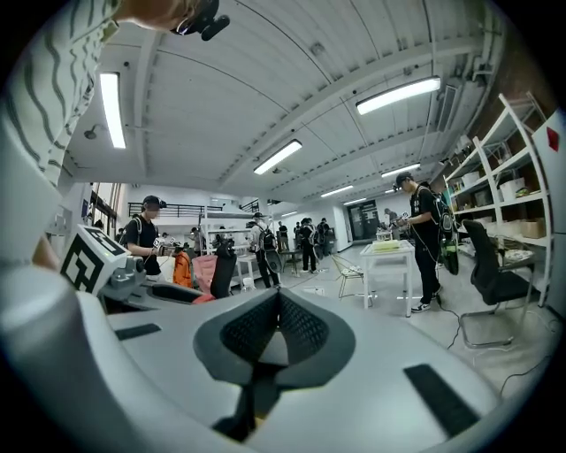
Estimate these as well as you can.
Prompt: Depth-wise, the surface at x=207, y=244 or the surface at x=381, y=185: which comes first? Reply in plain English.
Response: the surface at x=207, y=244

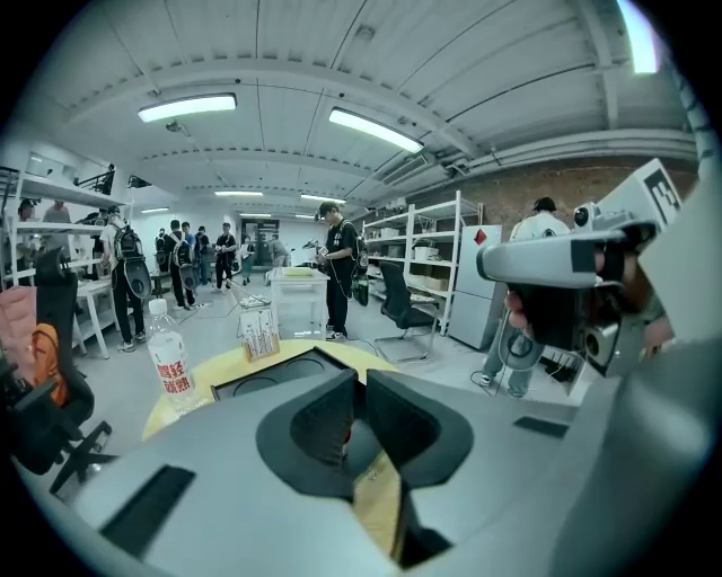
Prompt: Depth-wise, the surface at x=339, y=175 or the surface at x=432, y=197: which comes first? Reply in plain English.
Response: the surface at x=432, y=197

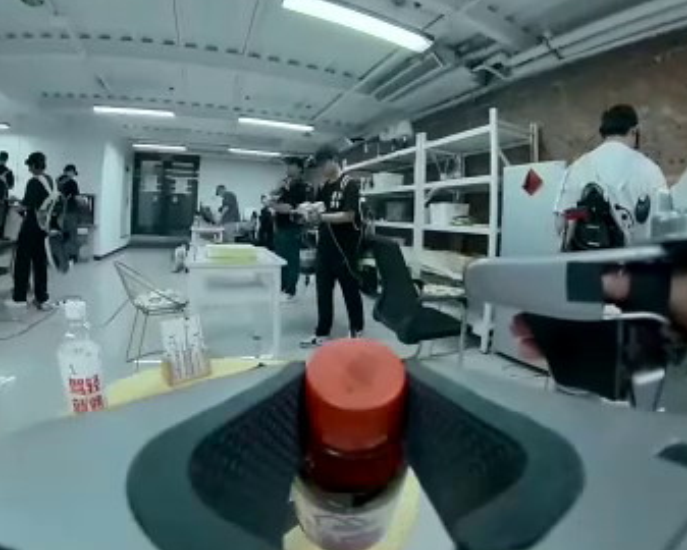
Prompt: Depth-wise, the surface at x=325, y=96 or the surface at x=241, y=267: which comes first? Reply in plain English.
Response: the surface at x=241, y=267

